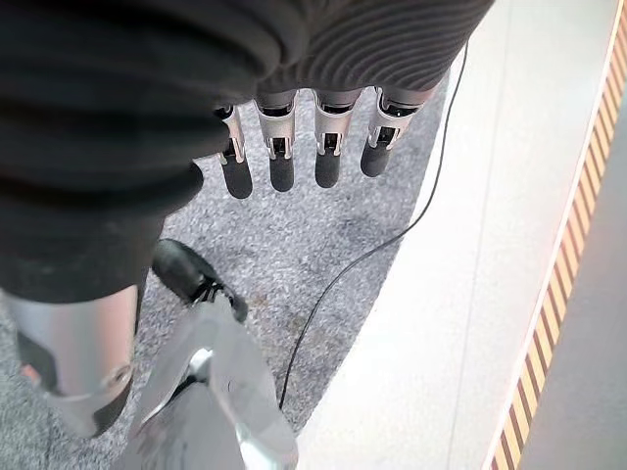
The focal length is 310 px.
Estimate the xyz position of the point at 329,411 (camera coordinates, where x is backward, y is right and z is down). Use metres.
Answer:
(-0.594, 0.055, 0.307)

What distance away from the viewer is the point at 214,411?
0.195 m

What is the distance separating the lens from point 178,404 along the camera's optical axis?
197mm

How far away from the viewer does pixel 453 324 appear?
69.5 centimetres

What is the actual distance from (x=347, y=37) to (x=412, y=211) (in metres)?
0.648

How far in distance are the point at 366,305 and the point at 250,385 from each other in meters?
0.419

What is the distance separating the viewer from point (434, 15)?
70 mm

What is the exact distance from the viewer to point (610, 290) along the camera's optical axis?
2.783ft

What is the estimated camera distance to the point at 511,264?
2.490 feet

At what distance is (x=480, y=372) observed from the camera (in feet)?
2.312

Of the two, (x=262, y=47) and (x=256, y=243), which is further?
(x=256, y=243)

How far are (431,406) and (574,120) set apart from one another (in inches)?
35.03

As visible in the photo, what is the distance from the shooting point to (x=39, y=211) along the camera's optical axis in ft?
0.136

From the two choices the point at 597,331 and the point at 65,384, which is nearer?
the point at 65,384

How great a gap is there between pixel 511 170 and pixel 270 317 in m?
0.710

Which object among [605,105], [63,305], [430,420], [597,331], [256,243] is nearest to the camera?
[63,305]

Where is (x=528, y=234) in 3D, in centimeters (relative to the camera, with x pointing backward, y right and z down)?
(-78.3, 57.5, -4.5)

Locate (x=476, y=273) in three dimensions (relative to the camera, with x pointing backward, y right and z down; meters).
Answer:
(-0.725, 0.411, 0.050)

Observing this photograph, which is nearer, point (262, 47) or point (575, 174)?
point (262, 47)

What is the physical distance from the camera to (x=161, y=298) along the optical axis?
20.55 inches

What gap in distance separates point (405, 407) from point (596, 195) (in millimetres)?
816

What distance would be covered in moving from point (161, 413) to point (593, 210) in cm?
114.2

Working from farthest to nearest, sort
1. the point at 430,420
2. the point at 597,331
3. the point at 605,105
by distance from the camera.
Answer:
the point at 605,105
the point at 597,331
the point at 430,420
